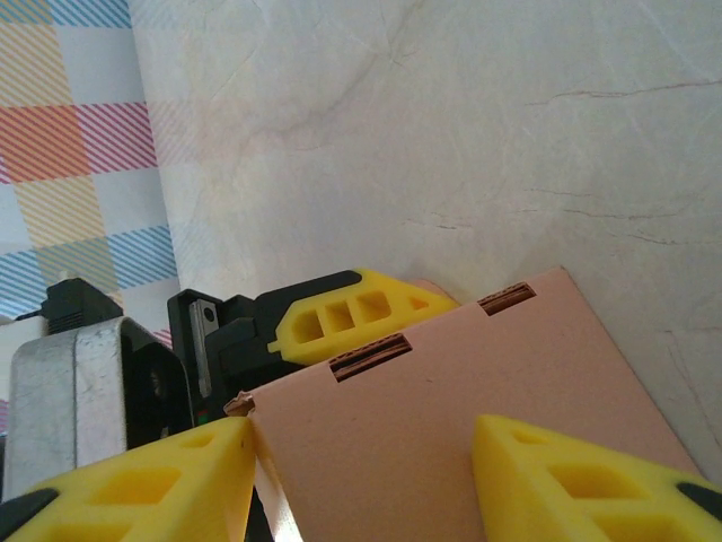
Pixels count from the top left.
**Question:** Check the distance from my fingertips to the box near (x=364, y=434). Measure in cm.
**Answer:** About 0.4 cm.

